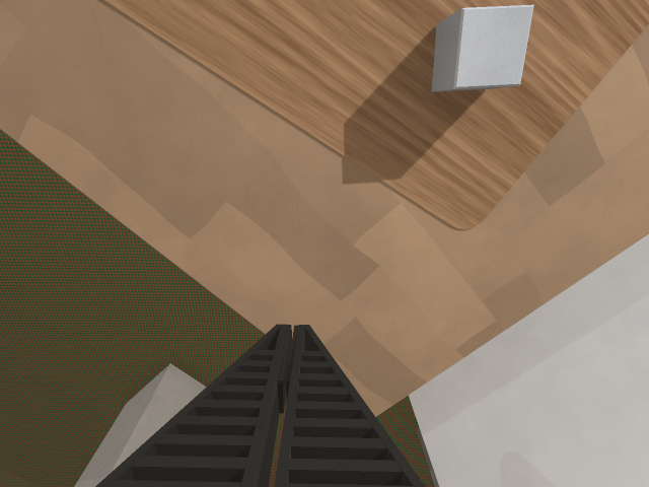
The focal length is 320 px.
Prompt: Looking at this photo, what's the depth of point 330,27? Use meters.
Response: 0.181 metres

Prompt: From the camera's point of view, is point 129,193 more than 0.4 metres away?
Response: no

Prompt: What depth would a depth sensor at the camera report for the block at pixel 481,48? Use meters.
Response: 0.157 metres

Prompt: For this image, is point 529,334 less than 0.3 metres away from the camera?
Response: no

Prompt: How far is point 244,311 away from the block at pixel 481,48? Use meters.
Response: 0.226 metres

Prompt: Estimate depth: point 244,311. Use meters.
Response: 0.253 metres

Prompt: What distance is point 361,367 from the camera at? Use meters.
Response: 0.281 metres

